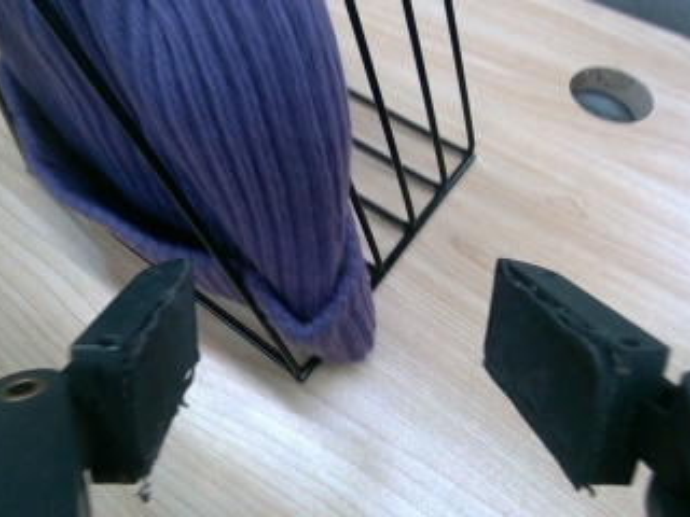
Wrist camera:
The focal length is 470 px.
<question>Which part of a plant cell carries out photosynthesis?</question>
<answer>The chloroplast</answer>
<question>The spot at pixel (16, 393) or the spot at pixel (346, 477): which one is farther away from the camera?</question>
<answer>the spot at pixel (346, 477)</answer>
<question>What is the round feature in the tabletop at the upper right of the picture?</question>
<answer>Hole</answer>
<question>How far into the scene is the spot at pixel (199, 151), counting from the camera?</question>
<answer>around 10.3 cm</answer>
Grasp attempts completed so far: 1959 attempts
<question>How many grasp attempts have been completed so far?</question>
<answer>So far, 1959 attempts have been completed.</answer>
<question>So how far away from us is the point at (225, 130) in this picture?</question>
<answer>around 9.2 cm</answer>
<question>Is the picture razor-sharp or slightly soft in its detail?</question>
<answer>The picture is slightly soft, without razor-sharp detail.</answer>
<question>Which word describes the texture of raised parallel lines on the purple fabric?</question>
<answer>Ribbed</answer>
